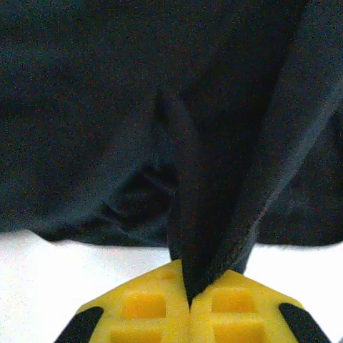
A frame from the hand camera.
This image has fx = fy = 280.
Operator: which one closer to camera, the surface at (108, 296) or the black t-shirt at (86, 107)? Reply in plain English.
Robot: Between the black t-shirt at (86, 107) and the surface at (108, 296), the nearer to the camera turns out to be the surface at (108, 296).
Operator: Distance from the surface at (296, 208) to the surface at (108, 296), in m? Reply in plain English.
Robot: distance from the surface at (108, 296) to the surface at (296, 208) is roughly 0.168 m
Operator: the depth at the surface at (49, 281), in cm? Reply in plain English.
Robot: The range from the camera to the surface at (49, 281) is 16.8 cm.
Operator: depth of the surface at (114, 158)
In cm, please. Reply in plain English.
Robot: Looking through the camera, the surface at (114, 158) is about 18.2 cm away.
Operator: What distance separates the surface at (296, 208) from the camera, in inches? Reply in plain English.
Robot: The camera is separated from the surface at (296, 208) by 7.9 in.
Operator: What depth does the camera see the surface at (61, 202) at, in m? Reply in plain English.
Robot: The surface at (61, 202) sits 0.172 m from the camera.
